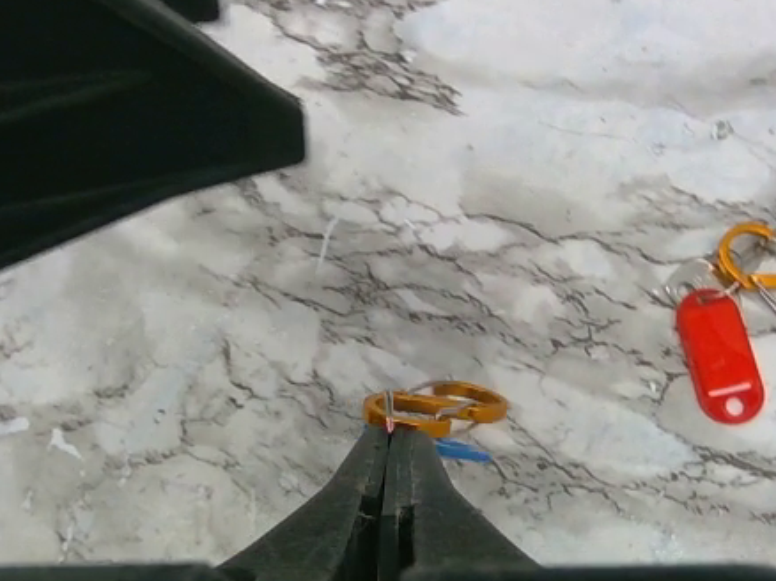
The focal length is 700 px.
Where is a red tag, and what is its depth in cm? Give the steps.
Pixel: (711, 326)
Edge pixels: (700, 291), (739, 421)
Size in pixels = √((739 - 700)² + (421 - 291)²) = 136 px
Physical size ≈ 4.8 cm
Distance from the camera = focal length × physical size / size in pixels = 700 × 4.8 / 136 = 24.7 cm
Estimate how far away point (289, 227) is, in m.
0.29
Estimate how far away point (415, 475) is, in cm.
11.2
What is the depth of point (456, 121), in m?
0.28
